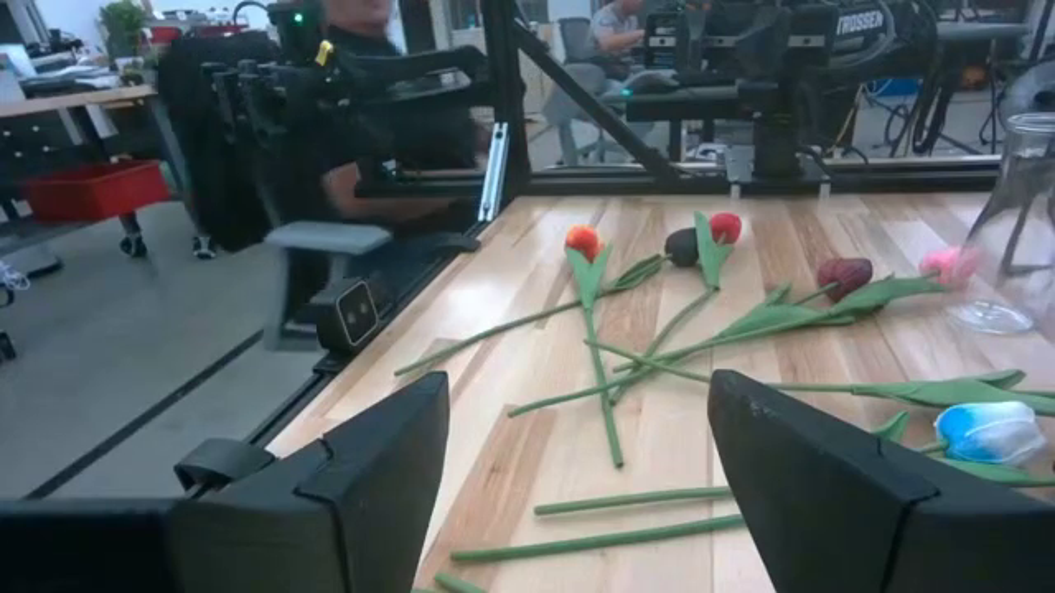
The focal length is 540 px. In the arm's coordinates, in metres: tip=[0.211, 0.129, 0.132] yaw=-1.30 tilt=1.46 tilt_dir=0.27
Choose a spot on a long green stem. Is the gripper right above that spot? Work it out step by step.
Long green stem: pixel (683, 529)
Where the gripper would land: below the picture
Gap right in the picture ≈ 0.056 m
Gap up in the picture ≈ 0.091 m
Picture right, in the arm's axes = (cos(yaw), sin(yaw)) = (cos(-1.30), sin(-1.30)) = (0.267, -0.964)
Picture up, in the arm's axes = (-sin(yaw), cos(yaw)) = (0.964, 0.267)
Move = gap right · picture right + gap up · picture up = 0.056 · (0.267, -0.964) + 0.091 · (0.964, 0.267) = (0.103, -0.030) m
Goal = tip + move = (0.211, 0.129) + (0.103, -0.030) = (0.314, 0.099) m
Length of the move = √(0.103² + (-0.030)²) = 0.107 m
Lined up (within 0.02 m)? 0.107 ≥ 0.02, so no
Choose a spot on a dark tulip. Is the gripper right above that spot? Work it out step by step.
Dark tulip: pixel (679, 247)
Where the gripper would land: below the picture
Gap right in the picture ≈ 0.129 m
Gap up in the picture ≈ 0.393 m
Picture right, in the arm's axes = (cos(yaw), sin(yaw)) = (cos(-1.30), sin(-1.30)) = (0.267, -0.964)
Picture up, in the arm's axes = (-sin(yaw), cos(yaw)) = (0.964, 0.267)
Move = gap right · picture right + gap up · picture up = 0.129 · (0.267, -0.964) + 0.393 · (0.964, 0.267) = (0.413, -0.019) m
Goal = tip + move = (0.211, 0.129) + (0.413, -0.019) = (0.624, 0.110) m
Length of the move = √(0.413² + (-0.019)²) = 0.413 m
Lined up (within 0.02 m)? 0.413 ≥ 0.02, so no
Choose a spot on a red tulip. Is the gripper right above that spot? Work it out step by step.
Red tulip: pixel (844, 272)
Where the gripper would land: below the picture
Gap right in the picture ≈ 0.237 m
Gap up in the picture ≈ 0.300 m
Picture right, in the arm's axes = (cos(yaw), sin(yaw)) = (cos(-1.30), sin(-1.30)) = (0.267, -0.964)
Picture up, in the arm's axes = (-sin(yaw), cos(yaw)) = (0.964, 0.267)
Move = gap right · picture right + gap up · picture up = 0.237 · (0.267, -0.964) + 0.300 · (0.964, 0.267) = (0.352, -0.148) m
Goal = tip + move = (0.211, 0.129) + (0.352, -0.148) = (0.563, -0.019) m
Length of the move = √(0.352² + (-0.148)²) = 0.382 m
Lined up (within 0.02 m)? 0.382 ≥ 0.02, so no
